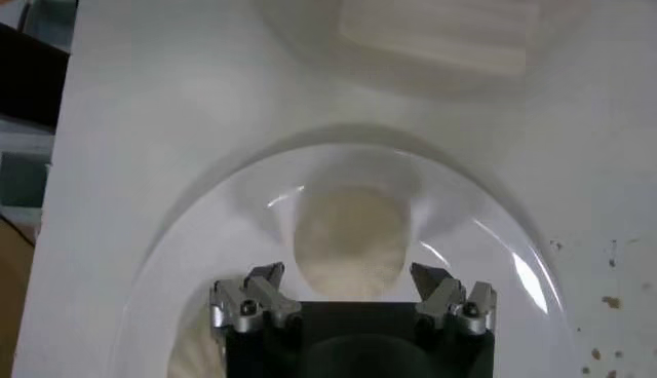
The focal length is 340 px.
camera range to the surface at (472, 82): 10.9 inches
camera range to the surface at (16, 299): 35.5 inches
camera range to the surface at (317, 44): 10.9 inches
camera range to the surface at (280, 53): 10.8 inches
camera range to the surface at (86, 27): 10.8 inches
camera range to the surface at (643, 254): 10.4 inches
